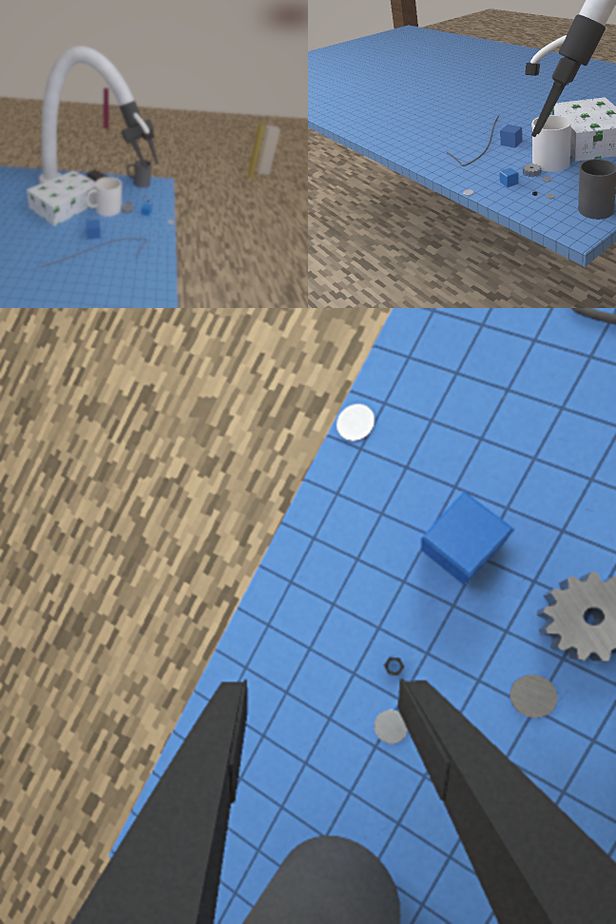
[request] Find the depth of the nut at (389, 671). Report lengths in centimeters. Round it.
[reply] ~25 cm
[request] Find the depth of the surface at (143, 427). Report lengths in centimeters. Round it.
[reply] ~132 cm
[request] Find the depth of the coin at (390, 727). Report lengths in centimeters. Round it.
[reply] ~25 cm
[request] Find the depth of the gear at (604, 612). Report lengths in centimeters. Round it.
[reply] ~22 cm
[request] Find the depth of the block at (465, 538). Report lengths in centimeters. Round it.
[reply] ~22 cm
[request] Find the depth of the surface at (350, 677). Report lengths in centimeters. Round it.
[reply] ~26 cm
[request] For this image, determine the depth of the surface at (6, 511). Report lengths in centimeters. Round it.
[reply] ~142 cm
